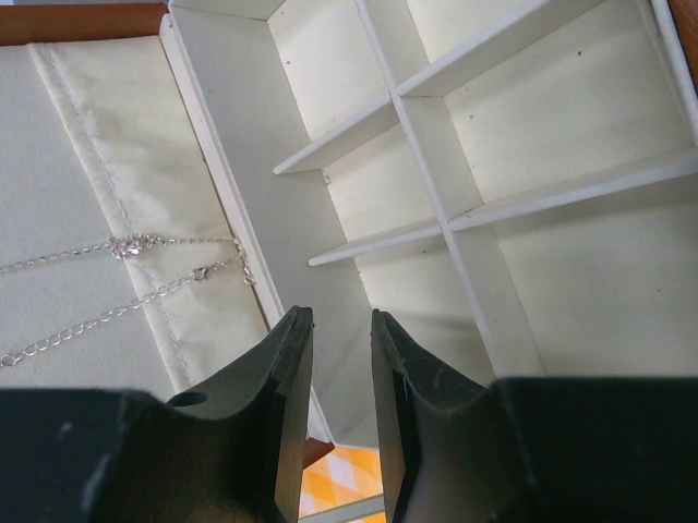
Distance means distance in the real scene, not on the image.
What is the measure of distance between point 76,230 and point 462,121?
0.17m

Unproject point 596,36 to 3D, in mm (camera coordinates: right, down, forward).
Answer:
(83, -77, 143)

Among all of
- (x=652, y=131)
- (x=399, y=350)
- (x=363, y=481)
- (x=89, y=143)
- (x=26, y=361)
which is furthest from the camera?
(x=363, y=481)

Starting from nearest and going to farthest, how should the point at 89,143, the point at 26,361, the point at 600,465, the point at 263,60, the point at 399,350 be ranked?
the point at 600,465
the point at 399,350
the point at 26,361
the point at 89,143
the point at 263,60

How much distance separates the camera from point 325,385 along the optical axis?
0.688 ft

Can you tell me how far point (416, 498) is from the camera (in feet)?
0.23

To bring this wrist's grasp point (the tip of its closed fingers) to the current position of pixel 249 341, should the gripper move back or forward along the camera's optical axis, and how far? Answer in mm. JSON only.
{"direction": "forward", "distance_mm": 62}

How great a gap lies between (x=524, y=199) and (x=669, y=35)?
66 millimetres

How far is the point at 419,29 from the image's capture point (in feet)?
0.59

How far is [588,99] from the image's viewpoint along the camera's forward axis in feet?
0.49

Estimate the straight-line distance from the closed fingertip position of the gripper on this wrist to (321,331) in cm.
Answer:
6.9

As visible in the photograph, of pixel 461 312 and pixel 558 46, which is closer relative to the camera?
pixel 558 46

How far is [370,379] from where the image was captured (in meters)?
0.23

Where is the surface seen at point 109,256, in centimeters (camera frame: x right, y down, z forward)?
(-10.7, -0.3, 19.0)

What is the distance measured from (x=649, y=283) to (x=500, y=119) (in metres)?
0.08

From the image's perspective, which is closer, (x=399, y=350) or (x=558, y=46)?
(x=399, y=350)

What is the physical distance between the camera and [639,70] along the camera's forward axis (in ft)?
0.45

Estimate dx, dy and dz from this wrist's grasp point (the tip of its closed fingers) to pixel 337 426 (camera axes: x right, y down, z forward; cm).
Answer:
(-0.3, 6.1, 5.9)

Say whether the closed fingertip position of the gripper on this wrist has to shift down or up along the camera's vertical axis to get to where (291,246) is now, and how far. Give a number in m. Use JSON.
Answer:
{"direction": "up", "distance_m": 0.027}

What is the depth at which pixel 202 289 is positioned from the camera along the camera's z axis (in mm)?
202

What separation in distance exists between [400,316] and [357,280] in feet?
0.10

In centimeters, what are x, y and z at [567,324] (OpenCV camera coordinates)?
(9.0, 2.5, 17.6)

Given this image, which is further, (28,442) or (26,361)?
(26,361)

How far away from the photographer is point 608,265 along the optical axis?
160 mm

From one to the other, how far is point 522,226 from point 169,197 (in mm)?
159

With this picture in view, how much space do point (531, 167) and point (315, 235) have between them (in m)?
0.11

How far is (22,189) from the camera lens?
0.18 metres
